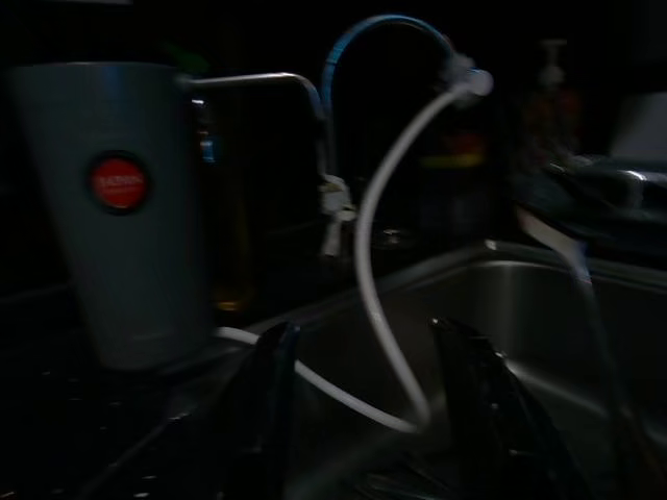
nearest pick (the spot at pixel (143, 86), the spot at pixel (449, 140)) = spot at pixel (143, 86)
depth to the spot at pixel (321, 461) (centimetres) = 48.0
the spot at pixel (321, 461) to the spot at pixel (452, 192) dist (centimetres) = 40.5
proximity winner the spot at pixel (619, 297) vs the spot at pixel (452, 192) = spot at pixel (619, 297)
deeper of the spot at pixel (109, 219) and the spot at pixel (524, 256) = spot at pixel (524, 256)
